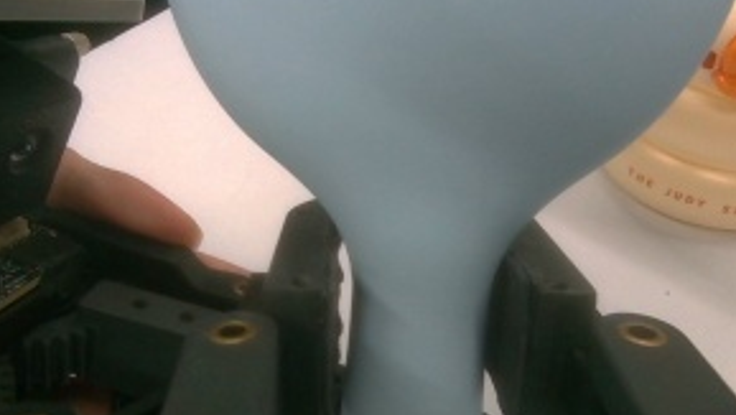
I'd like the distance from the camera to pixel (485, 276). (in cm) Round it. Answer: 8
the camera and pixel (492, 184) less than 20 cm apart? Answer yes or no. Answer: Yes.
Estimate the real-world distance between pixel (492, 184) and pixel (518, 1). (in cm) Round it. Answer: 2
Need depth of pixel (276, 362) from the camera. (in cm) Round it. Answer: 6
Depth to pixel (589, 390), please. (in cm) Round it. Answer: 7
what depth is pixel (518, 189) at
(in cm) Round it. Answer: 7
